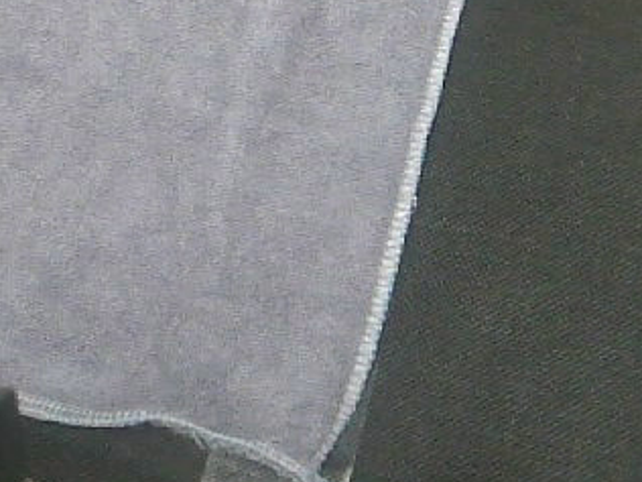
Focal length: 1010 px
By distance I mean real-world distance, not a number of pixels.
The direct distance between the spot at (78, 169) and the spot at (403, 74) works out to 12 centimetres.
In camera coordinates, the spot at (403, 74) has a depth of 37 centimetres.
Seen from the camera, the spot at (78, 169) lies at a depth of 36 centimetres.
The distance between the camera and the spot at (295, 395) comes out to 33 centimetres.
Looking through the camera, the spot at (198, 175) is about 36 centimetres away.
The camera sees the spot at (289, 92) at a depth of 37 centimetres.
